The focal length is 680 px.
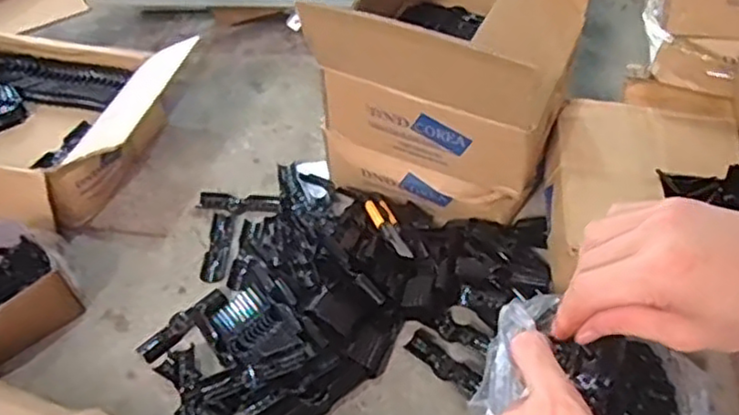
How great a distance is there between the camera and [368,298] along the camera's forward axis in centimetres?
93.4

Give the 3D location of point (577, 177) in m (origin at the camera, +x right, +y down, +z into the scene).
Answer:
(0.298, -0.043, 0.944)

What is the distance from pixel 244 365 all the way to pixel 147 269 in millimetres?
255

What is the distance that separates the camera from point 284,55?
1390 mm

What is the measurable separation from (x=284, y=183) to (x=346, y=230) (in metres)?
0.179

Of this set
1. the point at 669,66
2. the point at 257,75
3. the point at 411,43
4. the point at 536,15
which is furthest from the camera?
the point at 257,75

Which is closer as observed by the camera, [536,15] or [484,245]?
[536,15]

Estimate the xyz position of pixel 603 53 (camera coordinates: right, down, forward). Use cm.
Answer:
(48.7, -32.1, 135.5)

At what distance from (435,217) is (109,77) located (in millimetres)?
603

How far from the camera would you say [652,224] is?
342mm

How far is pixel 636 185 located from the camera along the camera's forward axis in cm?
91.6

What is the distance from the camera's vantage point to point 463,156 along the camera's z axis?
92.1 cm

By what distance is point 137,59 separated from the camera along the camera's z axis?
1.193 metres

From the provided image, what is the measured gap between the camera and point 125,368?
3.058 feet

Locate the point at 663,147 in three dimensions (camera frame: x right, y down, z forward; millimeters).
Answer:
(441, -90, 974)

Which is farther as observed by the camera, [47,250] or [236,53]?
[236,53]

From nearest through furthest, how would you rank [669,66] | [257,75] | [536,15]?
[536,15] → [669,66] → [257,75]

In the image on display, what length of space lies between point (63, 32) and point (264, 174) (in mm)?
663

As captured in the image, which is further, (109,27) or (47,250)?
(109,27)

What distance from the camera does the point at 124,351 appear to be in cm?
95.1

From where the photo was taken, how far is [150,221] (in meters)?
1.118

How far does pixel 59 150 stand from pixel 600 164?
0.826m

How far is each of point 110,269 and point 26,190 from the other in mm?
162
